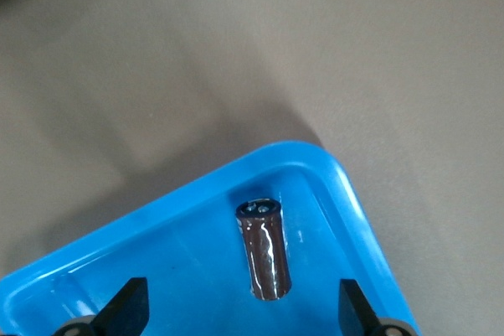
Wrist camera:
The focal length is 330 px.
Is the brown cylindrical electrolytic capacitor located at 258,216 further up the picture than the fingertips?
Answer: Yes
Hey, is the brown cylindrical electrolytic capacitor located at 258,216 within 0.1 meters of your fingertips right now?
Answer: Yes
